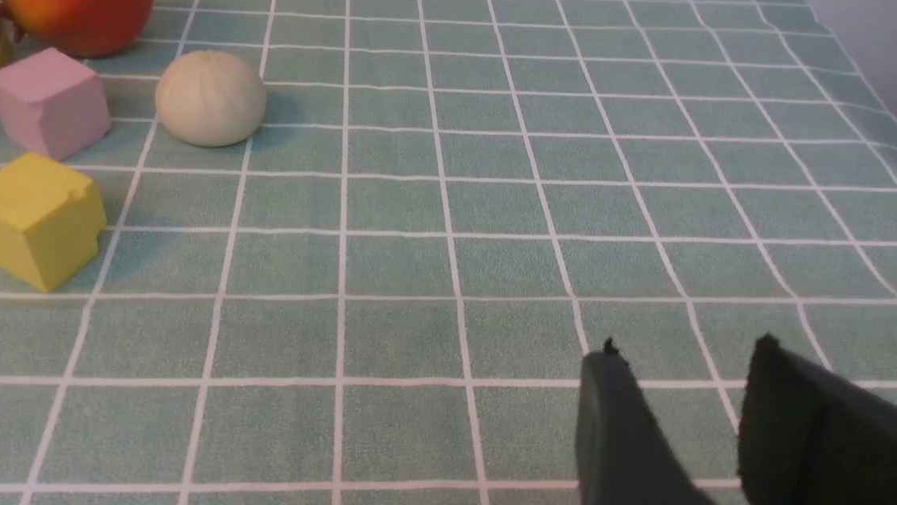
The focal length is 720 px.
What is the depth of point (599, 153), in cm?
38.1
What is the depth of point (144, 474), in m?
0.238
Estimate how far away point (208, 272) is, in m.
0.303
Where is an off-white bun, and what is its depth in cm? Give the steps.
Location: (211, 91)
Opposite edges: (155, 98), (265, 98)
Apparent size = 265 − 155 = 110 px
Real size ≈ 5.2 cm
Depth = focal length × real size / apparent size = 720 × 5.2 / 110 = 34.0 cm
